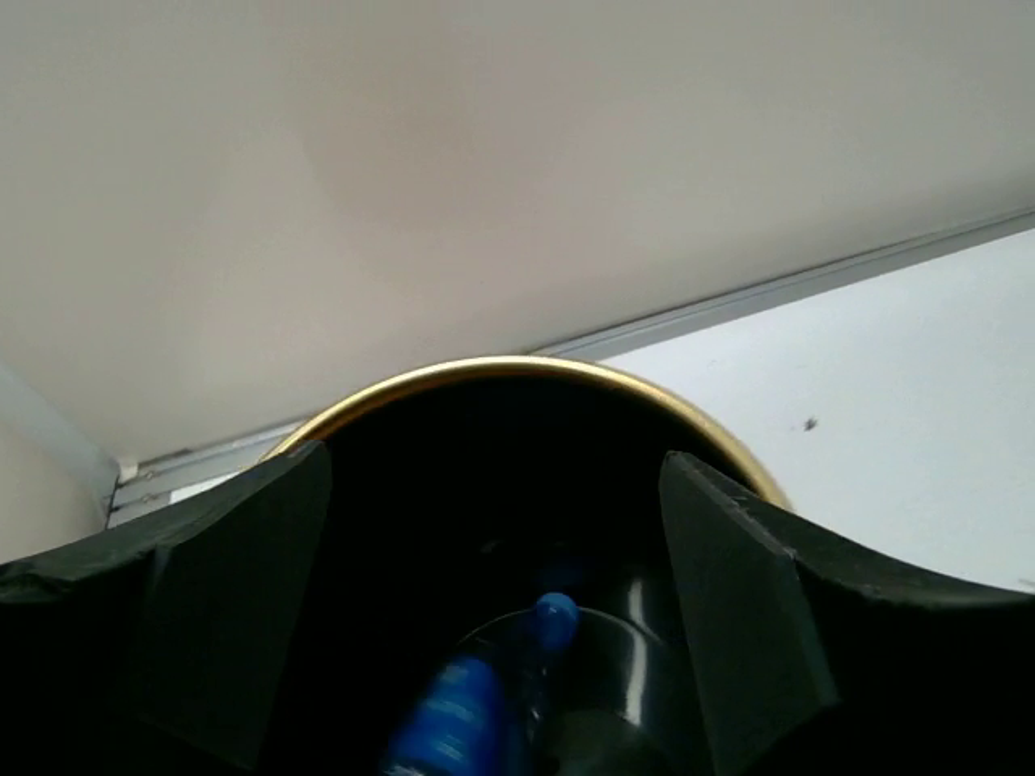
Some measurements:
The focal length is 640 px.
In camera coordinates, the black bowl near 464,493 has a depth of 12.8 inches.
